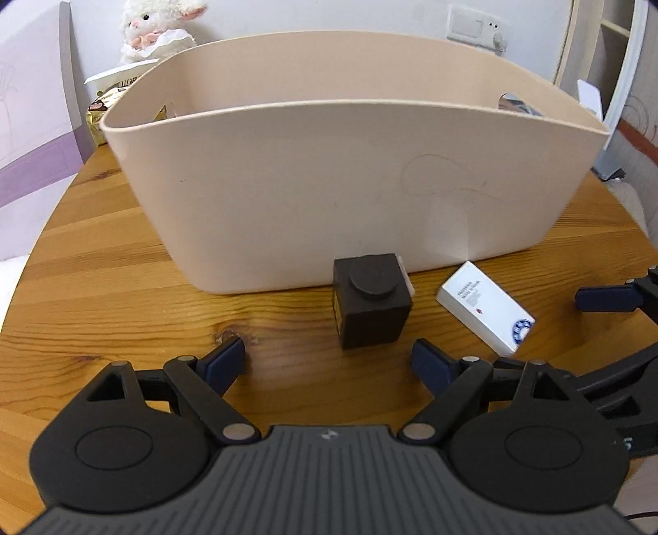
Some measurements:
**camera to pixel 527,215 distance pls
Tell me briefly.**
Pixel 527,215 has a depth from the camera of 15.5cm.

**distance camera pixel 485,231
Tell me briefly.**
The range from the camera to pixel 485,231 is 15.8cm.

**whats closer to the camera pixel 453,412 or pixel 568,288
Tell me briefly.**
In the comparison between pixel 453,412 and pixel 568,288, the closer to the camera is pixel 453,412.

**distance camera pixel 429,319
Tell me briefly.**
The camera sees pixel 429,319 at a depth of 17.2cm.

